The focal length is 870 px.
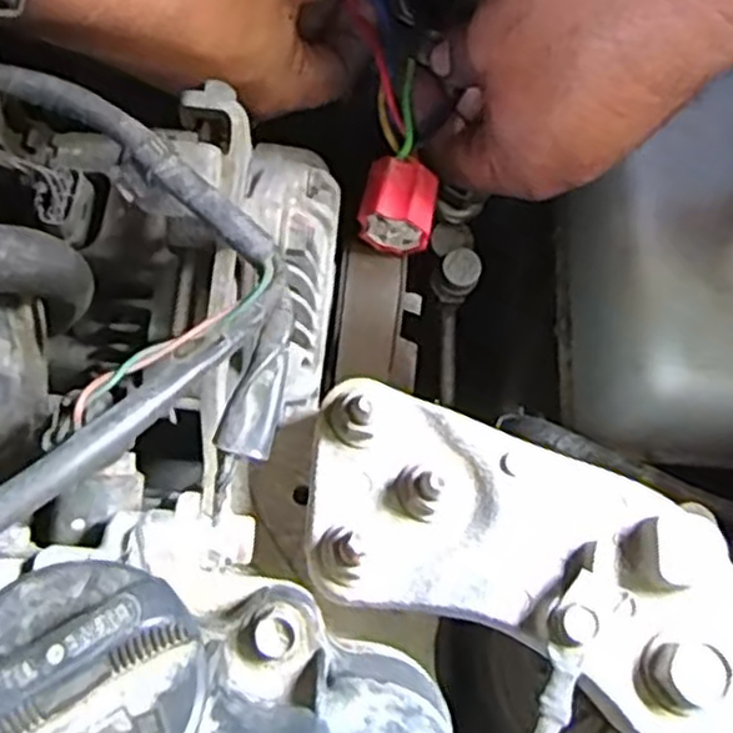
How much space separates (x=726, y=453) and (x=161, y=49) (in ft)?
0.960

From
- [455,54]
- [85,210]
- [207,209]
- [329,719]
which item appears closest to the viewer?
[329,719]

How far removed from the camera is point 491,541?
0.263 meters

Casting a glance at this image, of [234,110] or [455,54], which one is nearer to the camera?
[234,110]

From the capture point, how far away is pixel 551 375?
0.410 meters

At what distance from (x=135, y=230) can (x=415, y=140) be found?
0.395 ft

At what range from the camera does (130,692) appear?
15.5 centimetres

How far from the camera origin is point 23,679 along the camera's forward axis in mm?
141

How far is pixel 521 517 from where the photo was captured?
0.867 ft

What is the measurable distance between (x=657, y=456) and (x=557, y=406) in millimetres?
47

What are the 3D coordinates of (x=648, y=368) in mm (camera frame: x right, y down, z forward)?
(103, 1, 327)

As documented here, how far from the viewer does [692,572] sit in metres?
0.250

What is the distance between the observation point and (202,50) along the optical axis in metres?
0.308

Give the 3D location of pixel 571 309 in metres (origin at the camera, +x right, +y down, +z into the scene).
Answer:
(0.093, -0.026, 0.403)

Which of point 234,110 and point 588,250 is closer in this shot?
point 234,110

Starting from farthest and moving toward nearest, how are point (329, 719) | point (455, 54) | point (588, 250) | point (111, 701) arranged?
point (588, 250), point (455, 54), point (329, 719), point (111, 701)

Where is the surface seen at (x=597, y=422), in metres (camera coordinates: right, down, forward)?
(0.096, 0.023, 0.373)

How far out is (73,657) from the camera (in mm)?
144

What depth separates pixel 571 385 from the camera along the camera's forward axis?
1.297ft

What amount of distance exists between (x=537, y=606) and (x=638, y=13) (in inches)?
6.91

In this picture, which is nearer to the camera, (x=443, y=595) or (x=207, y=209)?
(x=207, y=209)

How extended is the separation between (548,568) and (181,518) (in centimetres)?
10.8

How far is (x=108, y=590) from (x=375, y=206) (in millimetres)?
205
